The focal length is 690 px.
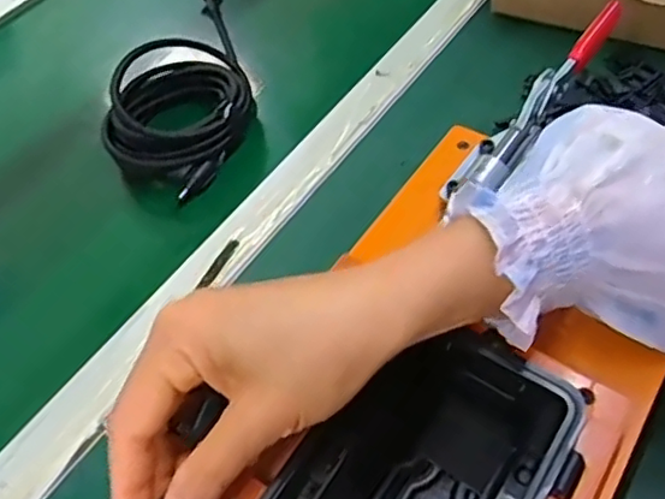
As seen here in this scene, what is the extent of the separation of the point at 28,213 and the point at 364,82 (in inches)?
42.75

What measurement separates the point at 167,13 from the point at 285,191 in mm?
785

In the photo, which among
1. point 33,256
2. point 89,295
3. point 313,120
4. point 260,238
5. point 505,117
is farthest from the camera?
point 33,256

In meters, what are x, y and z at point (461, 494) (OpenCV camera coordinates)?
(0.067, 0.125, 0.365)

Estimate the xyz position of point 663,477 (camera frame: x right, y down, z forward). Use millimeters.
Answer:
(213, 146, 446)

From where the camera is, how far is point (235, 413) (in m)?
0.275

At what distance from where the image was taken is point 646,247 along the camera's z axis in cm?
29.1

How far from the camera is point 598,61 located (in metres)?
0.585

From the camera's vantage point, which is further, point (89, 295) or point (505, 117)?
point (89, 295)

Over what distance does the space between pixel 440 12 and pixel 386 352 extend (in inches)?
17.82

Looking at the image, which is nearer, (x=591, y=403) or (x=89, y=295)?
(x=591, y=403)

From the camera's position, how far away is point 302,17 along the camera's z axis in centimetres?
118.3

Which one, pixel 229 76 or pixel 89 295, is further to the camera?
pixel 89 295

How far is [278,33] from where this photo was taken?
4.039 feet

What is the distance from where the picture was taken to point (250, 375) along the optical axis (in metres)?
0.269

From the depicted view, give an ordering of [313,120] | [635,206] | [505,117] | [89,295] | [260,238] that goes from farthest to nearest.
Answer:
1. [313,120]
2. [89,295]
3. [505,117]
4. [260,238]
5. [635,206]

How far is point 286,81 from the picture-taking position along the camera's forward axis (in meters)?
1.303

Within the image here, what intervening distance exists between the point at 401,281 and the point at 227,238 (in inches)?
10.01

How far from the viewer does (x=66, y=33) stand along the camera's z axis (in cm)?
123.2

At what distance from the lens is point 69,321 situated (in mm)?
1128

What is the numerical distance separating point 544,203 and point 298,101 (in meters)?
1.083

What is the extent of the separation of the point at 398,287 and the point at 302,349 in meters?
0.045

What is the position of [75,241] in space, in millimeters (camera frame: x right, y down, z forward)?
(-547, -22, 1531)
